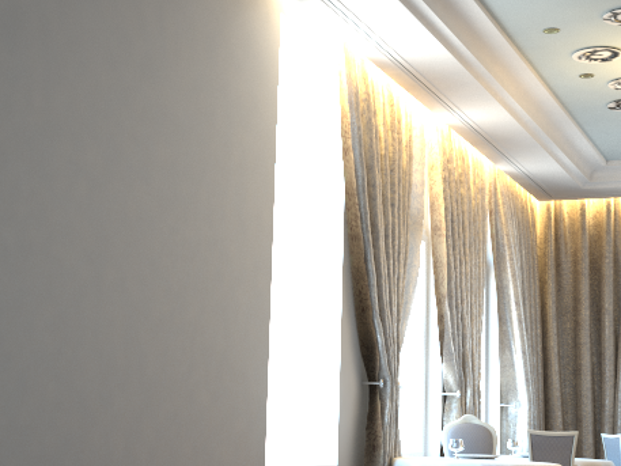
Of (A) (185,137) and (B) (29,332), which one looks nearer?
(B) (29,332)

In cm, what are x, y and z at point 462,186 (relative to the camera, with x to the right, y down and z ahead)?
(159, -48, 1268)

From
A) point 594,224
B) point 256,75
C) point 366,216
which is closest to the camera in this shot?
point 256,75

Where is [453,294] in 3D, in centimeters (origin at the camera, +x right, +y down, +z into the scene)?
(143, 61, 1217)

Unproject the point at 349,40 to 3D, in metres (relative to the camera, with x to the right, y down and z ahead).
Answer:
(0.31, -1.51, 9.45)

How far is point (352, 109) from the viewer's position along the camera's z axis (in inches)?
392

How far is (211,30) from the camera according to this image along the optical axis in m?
7.81

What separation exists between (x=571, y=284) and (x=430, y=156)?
14.7 feet

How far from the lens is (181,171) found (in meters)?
7.37

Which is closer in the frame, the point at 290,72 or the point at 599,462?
the point at 290,72

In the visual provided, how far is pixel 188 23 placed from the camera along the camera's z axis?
7.52 meters

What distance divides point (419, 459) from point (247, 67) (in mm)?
3547

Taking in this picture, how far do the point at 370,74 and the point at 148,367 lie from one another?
168 inches

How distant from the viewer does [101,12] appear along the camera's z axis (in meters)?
6.59

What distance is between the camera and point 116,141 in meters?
6.69

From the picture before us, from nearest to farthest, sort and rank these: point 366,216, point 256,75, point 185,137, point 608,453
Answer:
1. point 185,137
2. point 256,75
3. point 366,216
4. point 608,453

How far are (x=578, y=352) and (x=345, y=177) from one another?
6.49m

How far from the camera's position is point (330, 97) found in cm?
1012

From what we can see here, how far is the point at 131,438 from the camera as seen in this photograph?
6726 millimetres

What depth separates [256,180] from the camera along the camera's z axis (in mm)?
8366

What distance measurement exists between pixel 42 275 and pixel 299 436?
13.8 feet

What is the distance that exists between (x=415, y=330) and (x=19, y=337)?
7.15 metres

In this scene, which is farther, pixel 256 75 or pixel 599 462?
pixel 599 462
